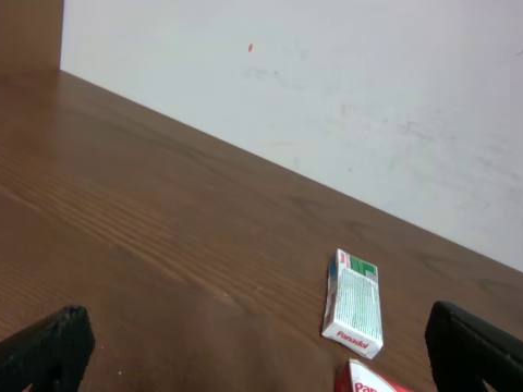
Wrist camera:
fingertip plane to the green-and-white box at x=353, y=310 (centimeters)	18
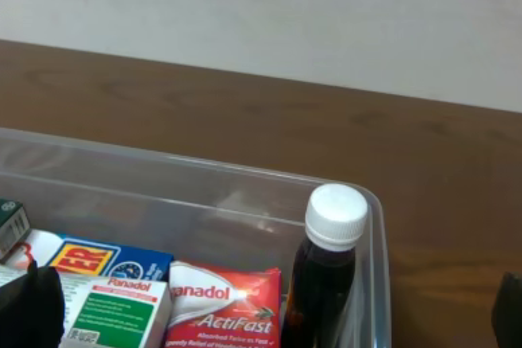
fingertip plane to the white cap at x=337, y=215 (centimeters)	10
